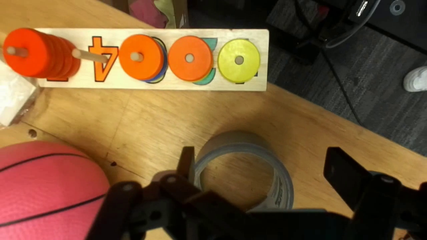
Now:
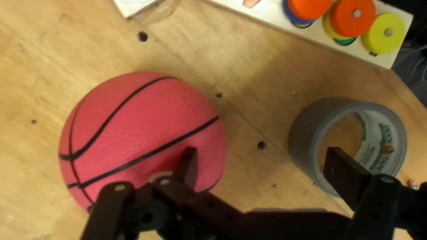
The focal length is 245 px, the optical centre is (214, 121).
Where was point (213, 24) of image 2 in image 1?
[84, 104]
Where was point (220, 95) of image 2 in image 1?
[114, 164]
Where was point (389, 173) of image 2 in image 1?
[287, 207]
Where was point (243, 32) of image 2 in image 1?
[112, 101]
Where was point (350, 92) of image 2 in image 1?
[240, 123]
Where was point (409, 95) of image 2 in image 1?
[309, 106]
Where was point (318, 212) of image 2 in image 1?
on the gripper
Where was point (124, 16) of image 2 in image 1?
[4, 125]
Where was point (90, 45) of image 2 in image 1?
out of view
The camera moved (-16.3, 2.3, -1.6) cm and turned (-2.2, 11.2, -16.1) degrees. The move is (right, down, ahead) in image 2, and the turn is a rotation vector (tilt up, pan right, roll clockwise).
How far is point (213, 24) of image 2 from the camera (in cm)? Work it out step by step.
Match in image 1: (84, 104)
Lens distortion: small
With the camera's turn undone = (84, 104) rotated by (2.2, -11.2, 16.1) degrees = (27, 44)
Parallax in x = 27 - 213 = -186 px
Pixels from centre = 27 - 214 = -187 px
Depth = (focal length * move right - pixels from centre * move ahead) / parallax = (245 * (-16.3) - (-187) * (-1.6)) / (-186) = (-3993.5 - 299.2) / (-186) = -4292.7 / (-186) = 23.1 cm
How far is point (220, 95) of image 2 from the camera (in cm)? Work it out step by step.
Match in image 1: (114, 164)
Lens distortion: small
With the camera's turn undone = (114, 164) rotated by (2.2, -11.2, 16.1) degrees = (46, 119)
Parallax in x = 46 - 220 = -174 px
Pixels from centre = 46 - 214 = -168 px
Depth = (focal length * move right - pixels from centre * move ahead) / parallax = (245 * (-16.3) - (-168) * (-1.6)) / (-174) = (-3993.5 - 268.8) / (-174) = -4262.3 / (-174) = 24.5 cm
